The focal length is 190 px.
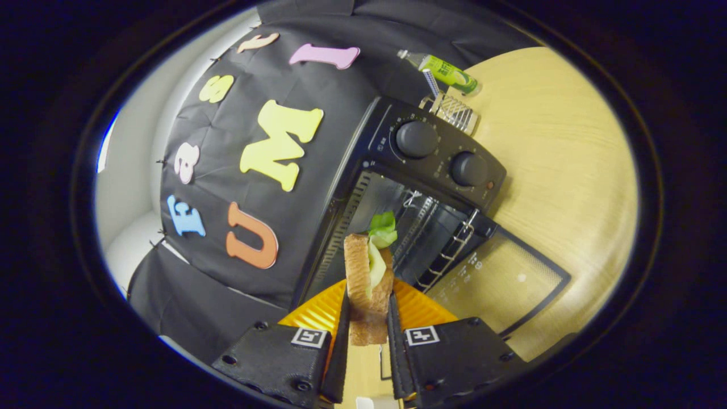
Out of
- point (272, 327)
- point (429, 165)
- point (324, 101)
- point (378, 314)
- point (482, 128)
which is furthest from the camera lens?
point (324, 101)

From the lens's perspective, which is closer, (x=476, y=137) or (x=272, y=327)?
(x=272, y=327)

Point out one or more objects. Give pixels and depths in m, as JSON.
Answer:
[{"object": "sandwich", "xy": [368, 289], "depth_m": 0.109}, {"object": "oven", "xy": [437, 165], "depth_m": 0.128}]

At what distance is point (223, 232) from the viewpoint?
0.641 m

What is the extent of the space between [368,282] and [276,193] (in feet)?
1.890

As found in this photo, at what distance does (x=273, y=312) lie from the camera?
69.3 centimetres

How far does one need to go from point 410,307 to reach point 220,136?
34.56 inches

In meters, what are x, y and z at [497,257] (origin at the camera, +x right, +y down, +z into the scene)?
(0.139, 0.056, 0.160)

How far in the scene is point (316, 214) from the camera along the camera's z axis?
59.4cm

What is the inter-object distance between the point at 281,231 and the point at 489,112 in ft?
2.377

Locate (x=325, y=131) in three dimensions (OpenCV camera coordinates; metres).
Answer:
(-0.131, -0.284, 0.512)

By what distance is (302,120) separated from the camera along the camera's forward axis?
505 millimetres

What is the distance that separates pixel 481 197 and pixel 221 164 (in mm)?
837

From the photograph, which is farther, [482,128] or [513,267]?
[482,128]

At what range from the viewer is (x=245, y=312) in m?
0.628

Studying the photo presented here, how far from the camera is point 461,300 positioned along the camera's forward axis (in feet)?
0.568

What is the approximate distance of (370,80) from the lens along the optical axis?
450 mm

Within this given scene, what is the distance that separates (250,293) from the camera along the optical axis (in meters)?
0.722
